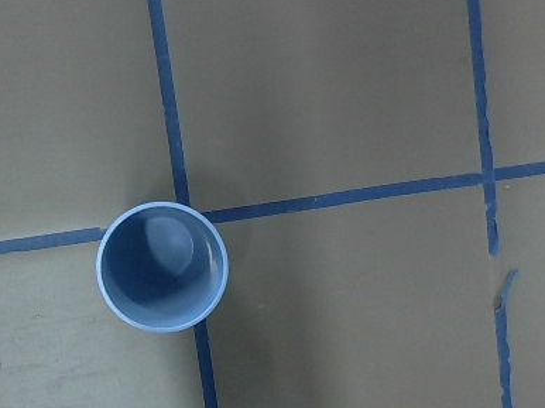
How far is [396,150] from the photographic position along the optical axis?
1.697ft

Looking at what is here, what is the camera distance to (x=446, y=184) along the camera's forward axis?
0.526 metres

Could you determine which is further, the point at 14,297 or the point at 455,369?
the point at 455,369

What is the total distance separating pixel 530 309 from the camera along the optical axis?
1.784ft

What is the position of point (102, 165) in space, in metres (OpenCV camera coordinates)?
(-0.125, -0.028, 0.477)

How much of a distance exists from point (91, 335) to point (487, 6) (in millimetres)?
393

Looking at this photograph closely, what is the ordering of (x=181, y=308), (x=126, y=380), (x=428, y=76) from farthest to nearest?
(x=428, y=76) > (x=126, y=380) > (x=181, y=308)

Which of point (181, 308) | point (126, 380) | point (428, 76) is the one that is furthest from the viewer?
point (428, 76)

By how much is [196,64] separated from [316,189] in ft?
0.428

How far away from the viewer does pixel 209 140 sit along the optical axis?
19.33 inches

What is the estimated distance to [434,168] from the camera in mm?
524

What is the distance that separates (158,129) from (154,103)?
0.061 ft

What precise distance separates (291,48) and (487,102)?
160mm

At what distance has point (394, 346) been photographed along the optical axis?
52.4cm

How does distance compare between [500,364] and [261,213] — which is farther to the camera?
[500,364]

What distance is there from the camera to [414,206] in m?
0.522

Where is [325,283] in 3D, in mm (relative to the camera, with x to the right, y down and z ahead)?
(41, 62, 512)

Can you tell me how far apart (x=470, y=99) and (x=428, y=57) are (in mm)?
47

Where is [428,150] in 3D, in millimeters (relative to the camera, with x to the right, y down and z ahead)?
(120, -41, 522)

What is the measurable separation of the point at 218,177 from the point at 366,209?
11.8cm

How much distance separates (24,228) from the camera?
468 mm

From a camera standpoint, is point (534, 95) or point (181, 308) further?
point (534, 95)

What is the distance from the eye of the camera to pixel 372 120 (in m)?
0.513
